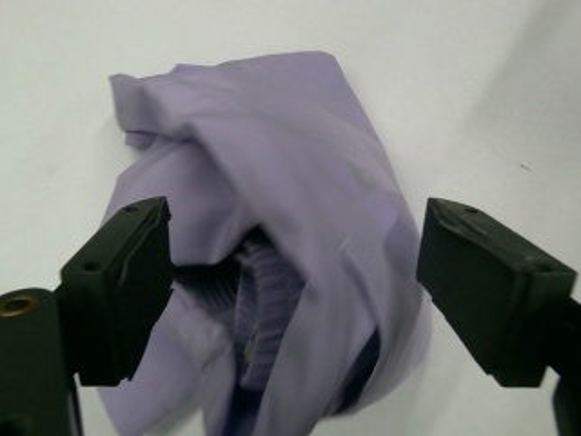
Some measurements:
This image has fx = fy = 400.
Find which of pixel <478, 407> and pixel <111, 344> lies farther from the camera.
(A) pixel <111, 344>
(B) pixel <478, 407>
B
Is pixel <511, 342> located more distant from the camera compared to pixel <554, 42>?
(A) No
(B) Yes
A
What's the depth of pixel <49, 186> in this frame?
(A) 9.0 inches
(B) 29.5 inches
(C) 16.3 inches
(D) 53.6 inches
A
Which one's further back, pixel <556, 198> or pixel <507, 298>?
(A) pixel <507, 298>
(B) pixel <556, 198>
B
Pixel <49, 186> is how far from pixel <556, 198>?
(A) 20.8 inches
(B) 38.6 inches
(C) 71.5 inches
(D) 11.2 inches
D
